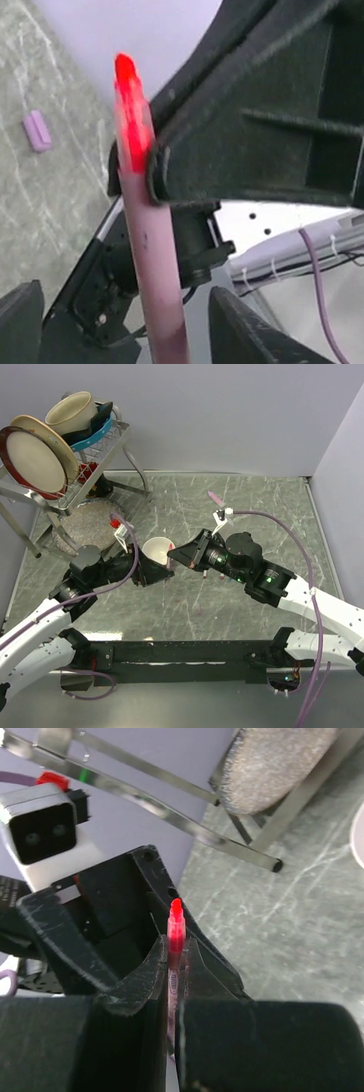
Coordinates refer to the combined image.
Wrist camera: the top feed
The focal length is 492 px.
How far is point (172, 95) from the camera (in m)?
0.124
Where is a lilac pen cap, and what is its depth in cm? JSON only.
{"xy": [37, 132], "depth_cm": 55.0}
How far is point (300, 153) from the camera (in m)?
0.148
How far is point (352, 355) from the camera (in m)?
1.074
